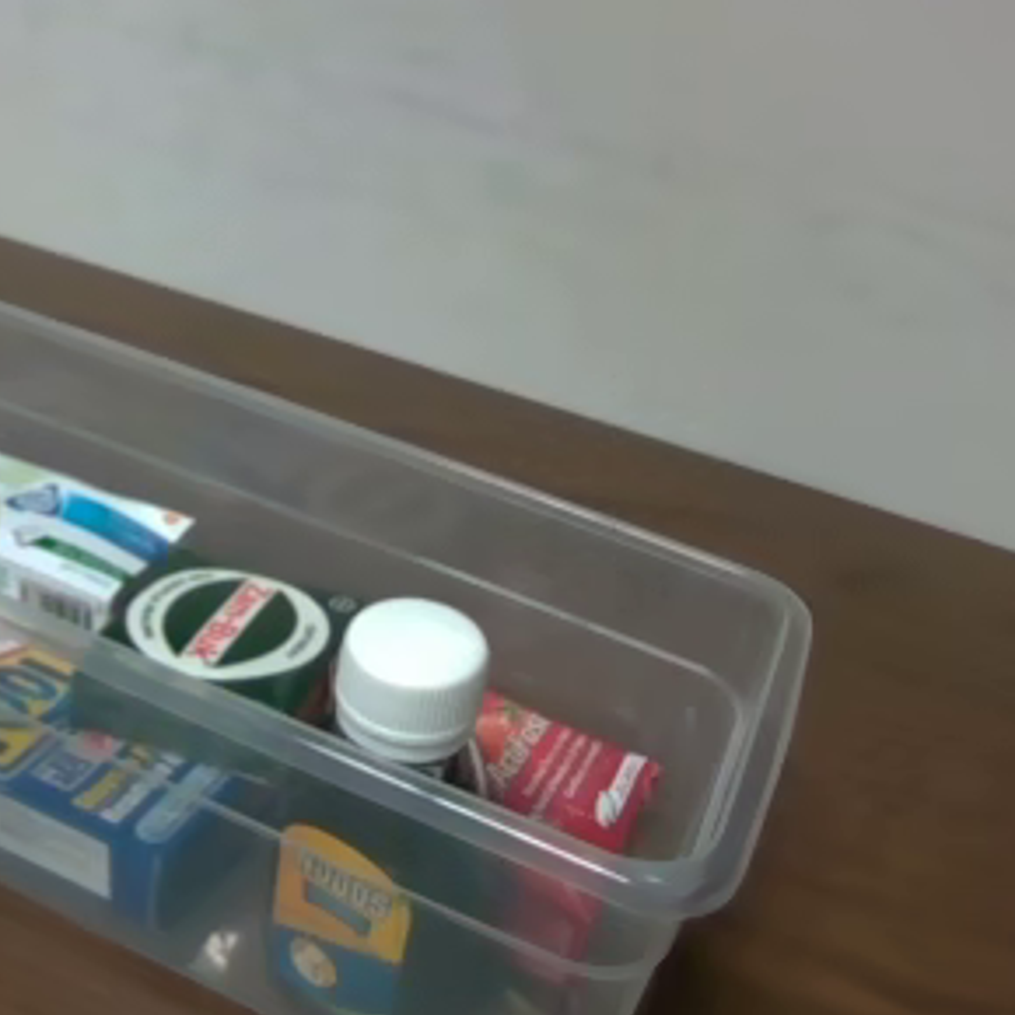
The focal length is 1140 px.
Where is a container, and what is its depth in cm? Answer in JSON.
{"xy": [649, 638], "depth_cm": 32.8}
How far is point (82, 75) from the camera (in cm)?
62.9
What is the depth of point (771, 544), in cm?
54.1
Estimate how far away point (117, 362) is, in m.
0.363
